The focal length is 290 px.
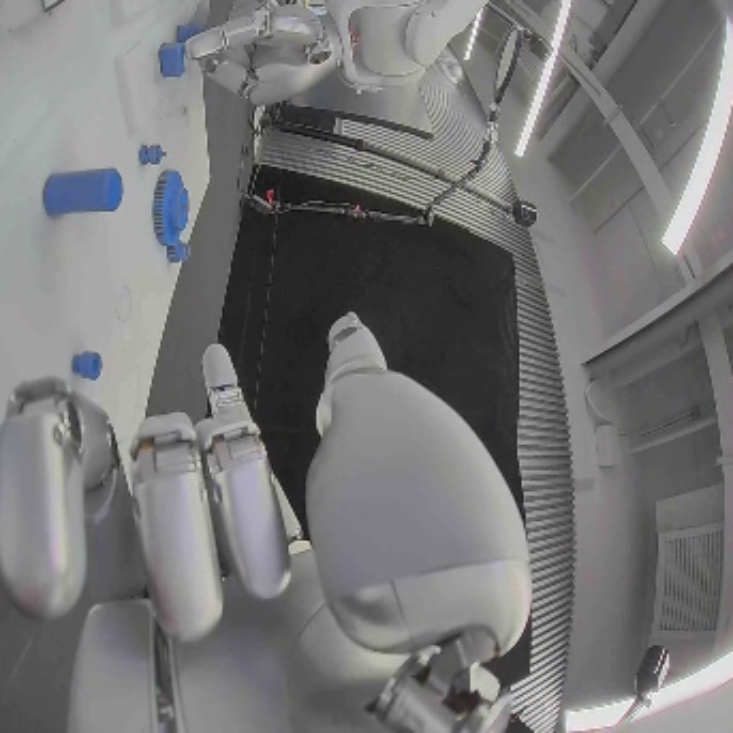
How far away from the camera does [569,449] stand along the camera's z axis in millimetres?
1588

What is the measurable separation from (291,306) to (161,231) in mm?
889

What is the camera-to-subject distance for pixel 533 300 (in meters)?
1.74

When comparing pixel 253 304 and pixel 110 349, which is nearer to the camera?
pixel 110 349

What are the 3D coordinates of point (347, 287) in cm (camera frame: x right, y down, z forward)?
(-7.7, -26.3, 118.3)

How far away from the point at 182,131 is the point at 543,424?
1.84 metres

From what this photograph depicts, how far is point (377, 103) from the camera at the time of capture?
0.63 metres

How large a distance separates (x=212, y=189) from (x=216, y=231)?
87mm

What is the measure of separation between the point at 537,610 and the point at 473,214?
187.0cm

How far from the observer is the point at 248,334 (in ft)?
3.33

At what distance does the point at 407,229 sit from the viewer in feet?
4.36

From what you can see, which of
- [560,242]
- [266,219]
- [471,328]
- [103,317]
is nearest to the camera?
[103,317]

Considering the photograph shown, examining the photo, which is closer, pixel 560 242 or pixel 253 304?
pixel 253 304

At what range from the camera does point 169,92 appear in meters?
0.18

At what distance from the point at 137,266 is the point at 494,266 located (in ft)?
5.46

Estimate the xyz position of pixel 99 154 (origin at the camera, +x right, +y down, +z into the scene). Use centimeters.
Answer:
(-15.7, -11.0, 10.9)

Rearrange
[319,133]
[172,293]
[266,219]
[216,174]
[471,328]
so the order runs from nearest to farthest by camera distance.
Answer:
[172,293], [216,174], [319,133], [266,219], [471,328]

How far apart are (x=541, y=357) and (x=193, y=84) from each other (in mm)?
1913

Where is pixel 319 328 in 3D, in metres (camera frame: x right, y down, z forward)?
(-0.182, -0.121, 1.112)

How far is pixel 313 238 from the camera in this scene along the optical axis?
1175mm

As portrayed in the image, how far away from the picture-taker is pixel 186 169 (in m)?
0.27

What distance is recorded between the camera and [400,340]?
3.993 ft
